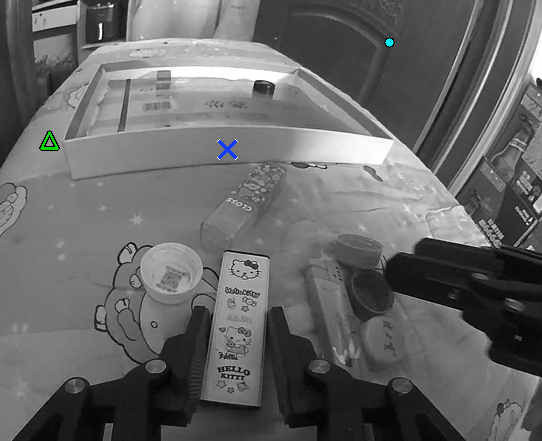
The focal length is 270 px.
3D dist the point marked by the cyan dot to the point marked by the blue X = 70 centimetres.
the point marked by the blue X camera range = 20 centimetres.
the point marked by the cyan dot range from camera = 58 centimetres.
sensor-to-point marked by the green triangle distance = 18 centimetres.
